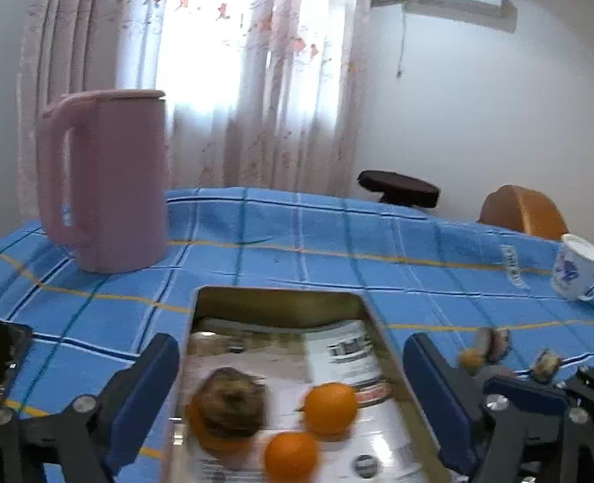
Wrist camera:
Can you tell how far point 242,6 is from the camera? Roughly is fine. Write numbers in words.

One thousand one hundred twenty millimetres

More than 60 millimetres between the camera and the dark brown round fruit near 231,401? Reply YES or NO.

YES

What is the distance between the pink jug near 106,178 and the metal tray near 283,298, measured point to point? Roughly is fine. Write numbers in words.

Two hundred twenty-nine millimetres

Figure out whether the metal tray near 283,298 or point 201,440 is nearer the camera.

Point 201,440

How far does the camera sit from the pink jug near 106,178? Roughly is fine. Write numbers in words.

Three hundred one millimetres

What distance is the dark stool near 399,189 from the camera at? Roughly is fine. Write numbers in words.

Two thousand sixty-six millimetres

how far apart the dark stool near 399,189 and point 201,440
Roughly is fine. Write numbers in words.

Two thousand one hundred millimetres

